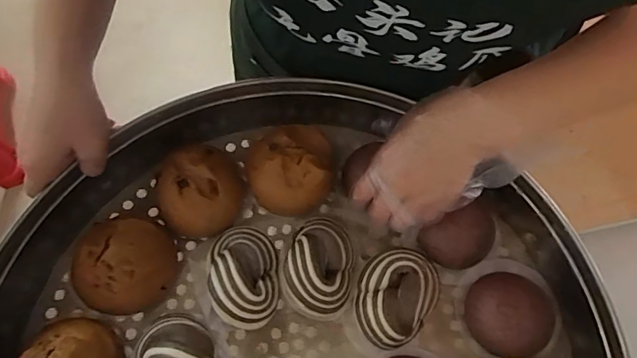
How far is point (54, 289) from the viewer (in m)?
0.44

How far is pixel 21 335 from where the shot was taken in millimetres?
431

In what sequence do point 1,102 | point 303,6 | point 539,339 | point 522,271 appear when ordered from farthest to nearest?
point 1,102 > point 522,271 > point 539,339 > point 303,6

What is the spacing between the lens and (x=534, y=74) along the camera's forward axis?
13.32 inches

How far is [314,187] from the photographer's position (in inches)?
17.50

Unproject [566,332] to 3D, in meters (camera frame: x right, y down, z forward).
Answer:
(0.233, 0.144, 0.433)

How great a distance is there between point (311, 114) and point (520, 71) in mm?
230

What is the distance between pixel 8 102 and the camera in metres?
1.31

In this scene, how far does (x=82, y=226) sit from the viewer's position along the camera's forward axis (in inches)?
18.26

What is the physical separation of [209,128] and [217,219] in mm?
113

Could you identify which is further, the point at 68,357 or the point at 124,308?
the point at 124,308

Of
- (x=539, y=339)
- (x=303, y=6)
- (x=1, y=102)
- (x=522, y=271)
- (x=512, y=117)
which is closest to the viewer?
(x=303, y=6)

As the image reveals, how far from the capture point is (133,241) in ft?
1.35

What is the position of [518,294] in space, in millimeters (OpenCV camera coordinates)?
(177, 102, 407)

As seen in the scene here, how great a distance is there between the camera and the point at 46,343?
0.38m

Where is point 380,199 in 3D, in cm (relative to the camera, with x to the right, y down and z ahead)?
(5.5, 1.9, 40.9)

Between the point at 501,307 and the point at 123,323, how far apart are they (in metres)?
0.34

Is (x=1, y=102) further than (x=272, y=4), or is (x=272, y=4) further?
(x=1, y=102)

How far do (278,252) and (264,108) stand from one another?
0.548 feet

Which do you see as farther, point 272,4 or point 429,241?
point 429,241

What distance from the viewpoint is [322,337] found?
0.44 metres

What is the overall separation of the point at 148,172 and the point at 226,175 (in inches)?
4.21

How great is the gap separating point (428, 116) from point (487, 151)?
0.06 m
